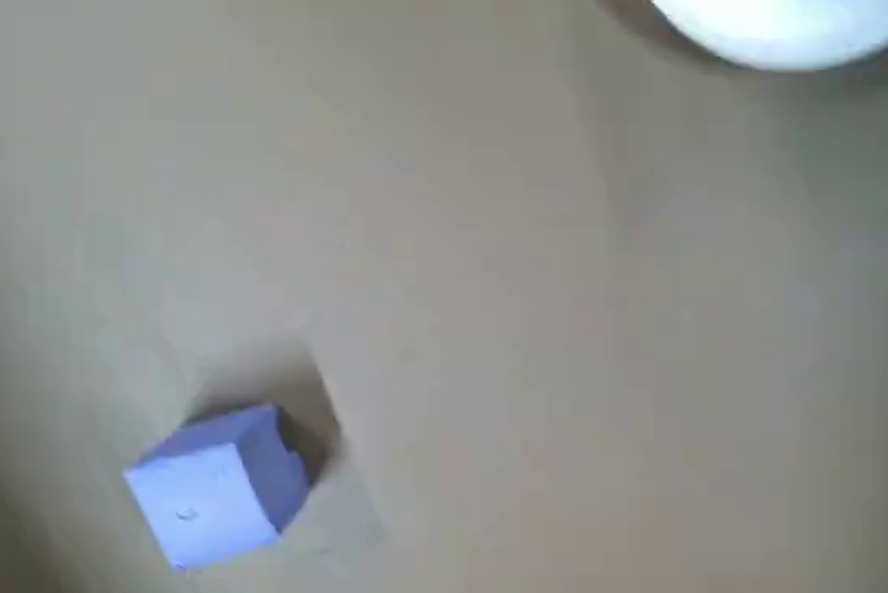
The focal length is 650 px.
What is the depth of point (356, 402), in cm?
36.1
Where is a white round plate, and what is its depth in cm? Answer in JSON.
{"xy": [772, 30], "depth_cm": 29.5}
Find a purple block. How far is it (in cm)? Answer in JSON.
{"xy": [219, 489], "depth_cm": 30.6}
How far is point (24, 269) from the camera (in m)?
0.337
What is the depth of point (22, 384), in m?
0.356
